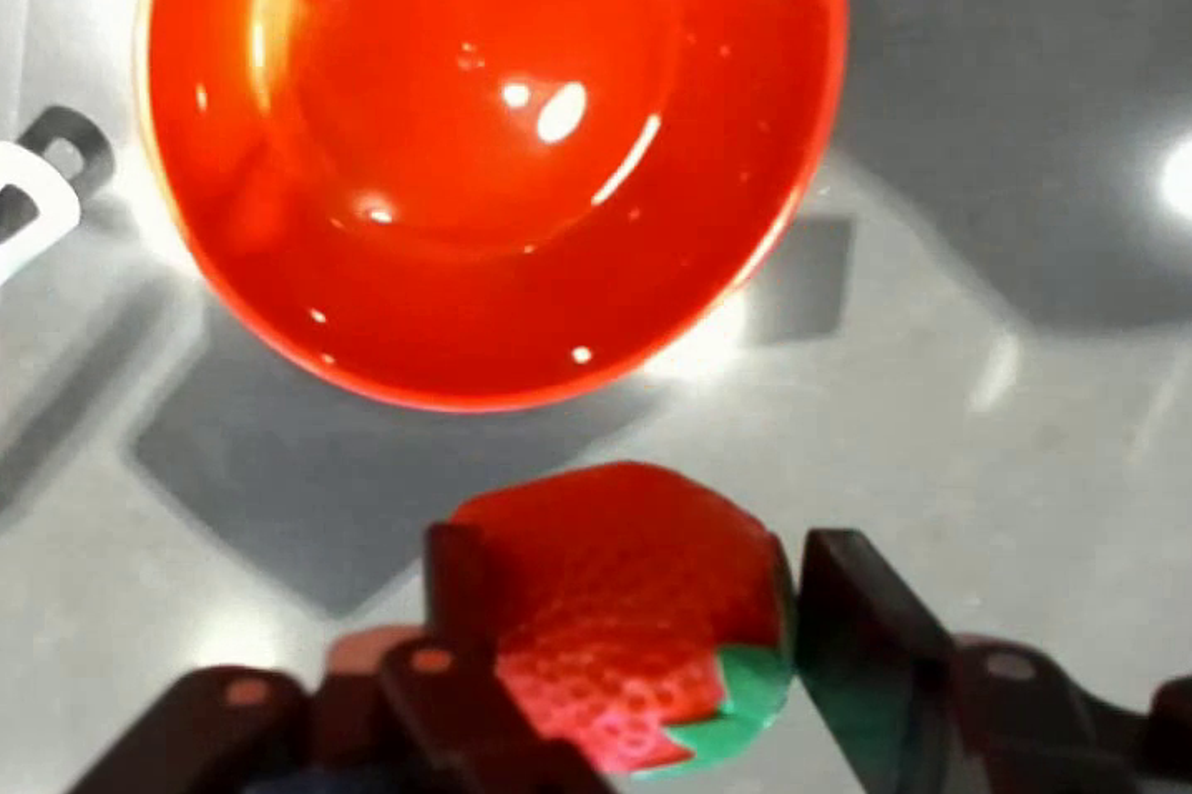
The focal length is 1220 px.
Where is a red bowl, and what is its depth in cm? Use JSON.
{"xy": [487, 85], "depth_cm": 28.3}
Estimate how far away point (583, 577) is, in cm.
15.3
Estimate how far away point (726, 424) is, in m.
0.331
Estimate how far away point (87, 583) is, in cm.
33.4
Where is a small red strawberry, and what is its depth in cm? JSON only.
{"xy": [641, 580], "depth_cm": 15.2}
